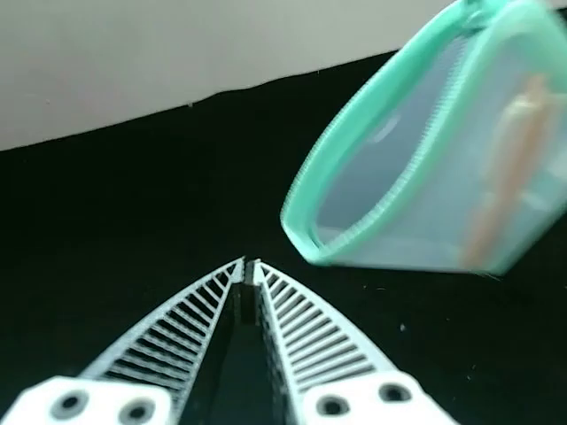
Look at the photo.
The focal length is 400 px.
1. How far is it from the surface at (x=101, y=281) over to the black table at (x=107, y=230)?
5.4 cm.
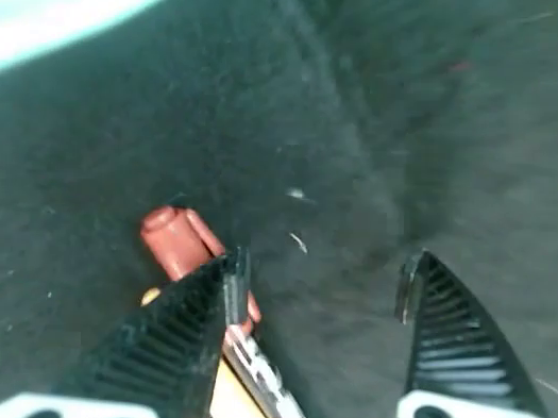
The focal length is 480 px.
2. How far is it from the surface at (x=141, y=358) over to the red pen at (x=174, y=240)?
5.1 cm.
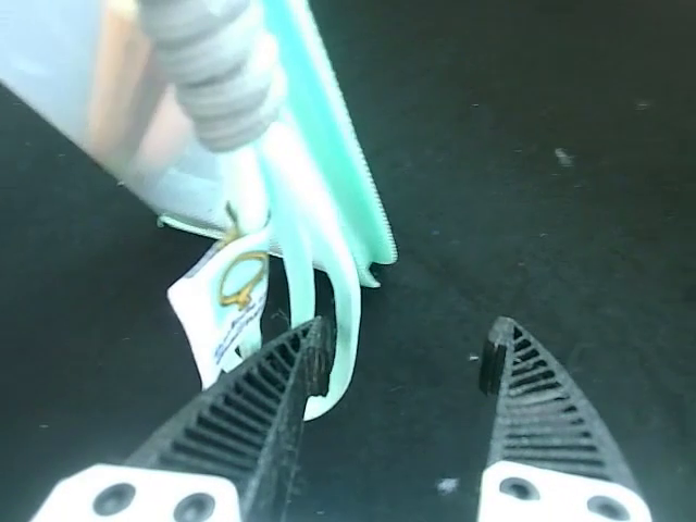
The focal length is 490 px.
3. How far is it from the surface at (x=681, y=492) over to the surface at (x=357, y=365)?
11.6 cm.
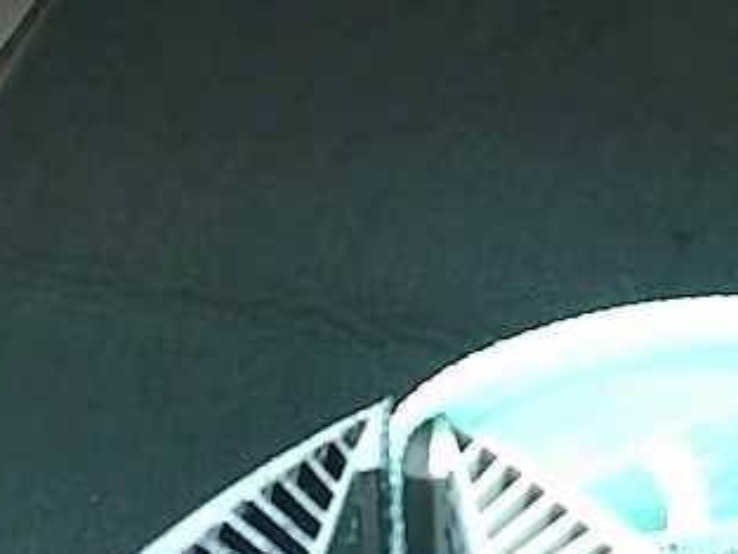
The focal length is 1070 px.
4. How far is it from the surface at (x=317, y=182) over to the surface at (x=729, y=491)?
32.6 cm.
